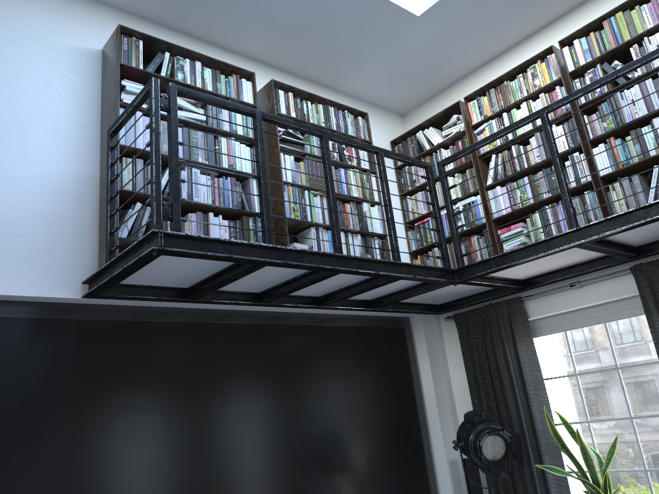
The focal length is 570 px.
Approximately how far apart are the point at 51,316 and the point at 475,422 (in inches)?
109

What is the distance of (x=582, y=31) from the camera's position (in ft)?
14.0

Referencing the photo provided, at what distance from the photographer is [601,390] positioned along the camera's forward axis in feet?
13.8

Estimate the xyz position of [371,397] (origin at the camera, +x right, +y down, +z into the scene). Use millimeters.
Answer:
(330, 1380, 4529)

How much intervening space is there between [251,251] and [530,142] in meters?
2.62

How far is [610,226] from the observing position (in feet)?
10.7

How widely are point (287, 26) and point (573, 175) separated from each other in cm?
242

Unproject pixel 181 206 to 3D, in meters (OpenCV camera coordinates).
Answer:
(-0.93, -0.11, 3.60)

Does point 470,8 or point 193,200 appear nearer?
point 193,200

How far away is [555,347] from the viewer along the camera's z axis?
4513 millimetres

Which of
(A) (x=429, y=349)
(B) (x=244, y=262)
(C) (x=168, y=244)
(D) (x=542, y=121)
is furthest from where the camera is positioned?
(A) (x=429, y=349)

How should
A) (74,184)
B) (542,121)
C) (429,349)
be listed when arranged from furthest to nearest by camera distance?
(429,349)
(542,121)
(74,184)

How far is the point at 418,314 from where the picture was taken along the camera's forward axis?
16.6 feet

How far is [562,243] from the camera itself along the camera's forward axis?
3.46 metres

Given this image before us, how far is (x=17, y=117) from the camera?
332 centimetres

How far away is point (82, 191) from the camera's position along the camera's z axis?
343 cm

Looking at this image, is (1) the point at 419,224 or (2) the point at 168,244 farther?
(1) the point at 419,224

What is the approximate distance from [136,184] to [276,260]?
1.04 metres

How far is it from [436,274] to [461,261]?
23cm

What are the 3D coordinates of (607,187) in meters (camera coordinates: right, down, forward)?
(1.96, -0.26, 4.02)

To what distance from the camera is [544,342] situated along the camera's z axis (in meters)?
4.59

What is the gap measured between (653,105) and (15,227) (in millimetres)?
4020

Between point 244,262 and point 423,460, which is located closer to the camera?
point 244,262
